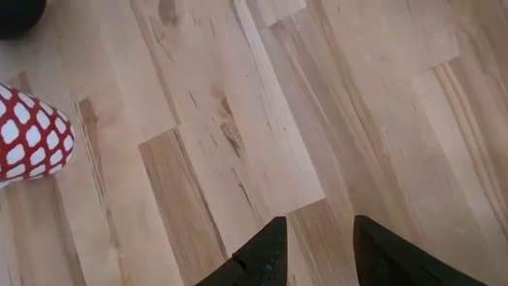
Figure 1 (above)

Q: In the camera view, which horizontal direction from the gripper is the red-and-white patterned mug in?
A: Left.
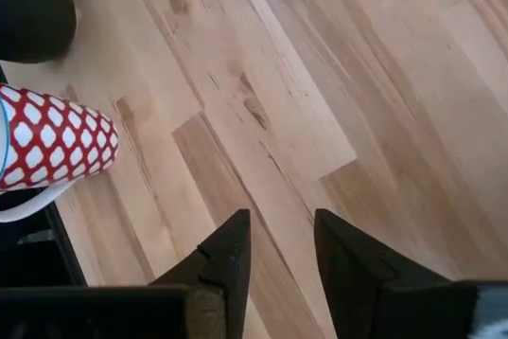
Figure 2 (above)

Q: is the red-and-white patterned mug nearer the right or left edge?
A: Left.
